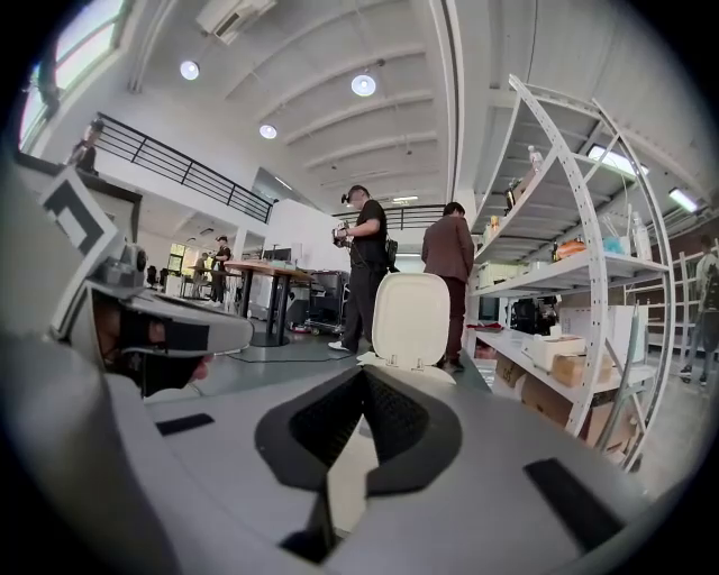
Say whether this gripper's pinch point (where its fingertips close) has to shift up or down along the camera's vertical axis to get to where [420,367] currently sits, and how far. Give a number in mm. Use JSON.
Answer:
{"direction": "down", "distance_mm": 148}

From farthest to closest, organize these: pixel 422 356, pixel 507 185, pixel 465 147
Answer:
pixel 465 147
pixel 507 185
pixel 422 356

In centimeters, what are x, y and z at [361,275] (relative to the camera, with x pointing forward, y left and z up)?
(151.1, -0.4, 7.3)

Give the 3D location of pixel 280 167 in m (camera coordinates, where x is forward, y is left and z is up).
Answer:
(5.004, 2.851, 4.118)

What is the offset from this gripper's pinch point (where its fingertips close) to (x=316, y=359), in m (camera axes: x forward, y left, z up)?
(1.255, 0.375, -0.601)

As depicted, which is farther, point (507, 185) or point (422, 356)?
point (507, 185)

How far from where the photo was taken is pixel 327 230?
164.62 inches

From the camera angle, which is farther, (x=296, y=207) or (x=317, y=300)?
(x=296, y=207)

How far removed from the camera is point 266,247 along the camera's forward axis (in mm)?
4851

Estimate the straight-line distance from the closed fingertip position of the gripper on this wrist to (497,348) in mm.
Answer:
1279

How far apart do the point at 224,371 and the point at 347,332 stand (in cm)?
108.9

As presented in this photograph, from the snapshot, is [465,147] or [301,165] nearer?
[465,147]

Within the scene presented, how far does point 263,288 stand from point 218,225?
166.37 inches

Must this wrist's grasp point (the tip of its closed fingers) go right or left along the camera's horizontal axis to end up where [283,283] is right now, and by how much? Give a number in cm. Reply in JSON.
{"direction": "left", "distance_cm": 76.0}

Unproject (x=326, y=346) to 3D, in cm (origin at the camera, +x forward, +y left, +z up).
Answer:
(178.2, 37.8, -68.9)

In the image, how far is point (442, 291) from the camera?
1.303 ft

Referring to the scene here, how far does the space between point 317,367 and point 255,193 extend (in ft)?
20.71

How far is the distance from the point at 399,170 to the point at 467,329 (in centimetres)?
566.4

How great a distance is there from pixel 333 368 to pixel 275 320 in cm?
159.4

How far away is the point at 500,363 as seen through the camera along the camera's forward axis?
1253 millimetres

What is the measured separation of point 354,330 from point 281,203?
5.18 metres

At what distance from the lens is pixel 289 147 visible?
15.882ft

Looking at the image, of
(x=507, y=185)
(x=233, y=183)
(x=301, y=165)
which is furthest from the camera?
(x=301, y=165)

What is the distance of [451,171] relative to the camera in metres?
2.06

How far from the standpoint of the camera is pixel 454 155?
1.75m

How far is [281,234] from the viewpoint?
4.69 meters

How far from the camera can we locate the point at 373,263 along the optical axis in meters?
1.49
